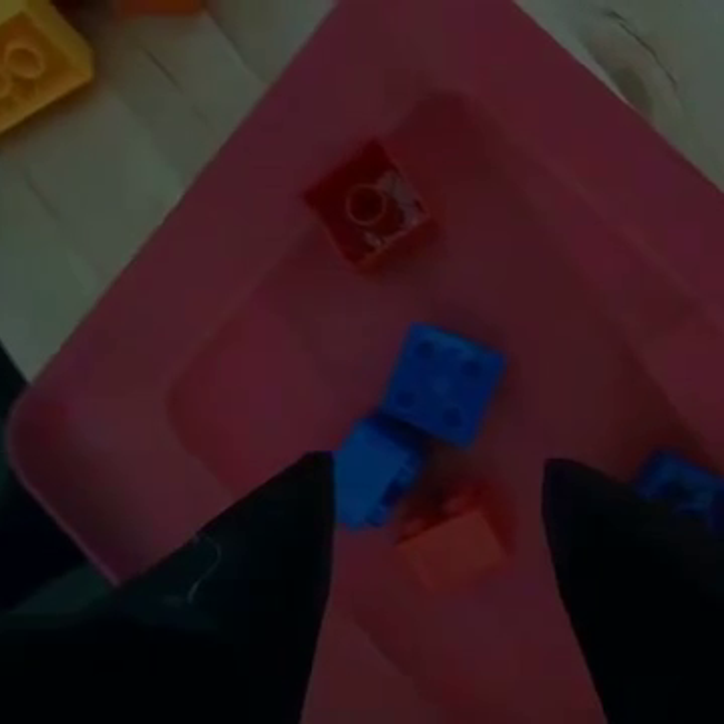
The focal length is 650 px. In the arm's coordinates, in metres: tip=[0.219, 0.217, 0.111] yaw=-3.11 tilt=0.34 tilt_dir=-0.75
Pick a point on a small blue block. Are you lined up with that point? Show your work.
Small blue block: at (447, 373)
Going straight down, the gripper lands at: (494, 385)
Offset right in the picture ~ -0.014 m
Offset up in the picture ~ 0.003 m
Picture right, in the arm's axes = (cos(yaw), sin(yaw)) = (cos(-3.11), sin(-3.11)) = (-1.000, -0.032)
Picture up, in the arm's axes = (-sin(yaw), cos(yaw)) = (0.032, -1.000)
Move = offset right * picture right + offset up * picture up = -0.014 * (-1.000, -0.032) + 0.003 * (0.032, -1.000) = (0.014, -0.003) m
New position = tip + move = (0.219, 0.217) + (0.014, -0.003) = (0.233, 0.214) m
Distance to move = sqrt(0.014**2 + (-0.003)**2) = 0.014 m
Lined up (within 0.02 m)? 0.014 < 0.02, so yes
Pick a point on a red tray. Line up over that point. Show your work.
Red tray: at (594, 264)
Going straight down, the gripper lands at: (494, 385)
Offset right in the picture ~ 0.030 m
Offset up in the picture ~ 0.038 m
Picture right, in the arm's axes = (cos(yaw), sin(yaw)) = (cos(-3.11), sin(-3.11)) = (-1.000, -0.032)
Picture up, in the arm's axes = (-sin(yaw), cos(yaw)) = (0.032, -1.000)
Move = offset right * picture right + offset up * picture up = 0.030 * (-1.000, -0.032) + 0.038 * (0.032, -1.000) = (-0.029, -0.039) m
New position = tip + move = (0.219, 0.217) + (-0.029, -0.039) = (0.190, 0.178) m
Distance to move = sqrt((-0.029)**2 + (-0.039)**2) = 0.049 m
Lined up already (within 0.02 m)? 0.049 >= 0.02, so no
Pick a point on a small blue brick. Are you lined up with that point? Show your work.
Small blue brick: at (381, 459)
Going straight down, the gripper lands at: (494, 385)
Offset right in the picture ~ -0.033 m
Offset up in the picture ~ -0.023 m
Picture right, in the arm's axes = (cos(yaw), sin(yaw)) = (cos(-3.11), sin(-3.11)) = (-1.000, -0.032)
Picture up, in the arm's axes = (-sin(yaw), cos(yaw)) = (0.032, -1.000)
Move = offset right * picture right + offset up * picture up = -0.033 * (-1.000, -0.032) + (-0.023) * (0.032, -1.000) = (0.032, 0.024) m
New position = tip + move = (0.219, 0.217) + (0.032, 0.024) = (0.251, 0.241) m
Distance to move = sqrt(0.032**2 + 0.024**2) = 0.040 m
Lined up (within 0.02 m)? 0.040 >= 0.02, so no
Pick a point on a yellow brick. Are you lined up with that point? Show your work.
Yellow brick: at (5, 59)
Going straight down, the gripper lands at: (494, 385)
Offset right in the picture ~ -0.171 m
Offset up in the picture ~ 0.108 m
Picture right, in the arm's axes = (cos(yaw), sin(yaw)) = (cos(-3.11), sin(-3.11)) = (-1.000, -0.032)
Picture up, in the arm's axes = (-sin(yaw), cos(yaw)) = (0.032, -1.000)
Move = offset right * picture right + offset up * picture up = -0.171 * (-1.000, -0.032) + 0.108 * (0.032, -1.000) = (0.174, -0.103) m
New position = tip + move = (0.219, 0.217) + (0.174, -0.103) = (0.393, 0.114) m
Distance to move = sqrt(0.174**2 + (-0.103)**2) = 0.202 m
Lined up (within 0.02 m)? 0.202 >= 0.02, so no
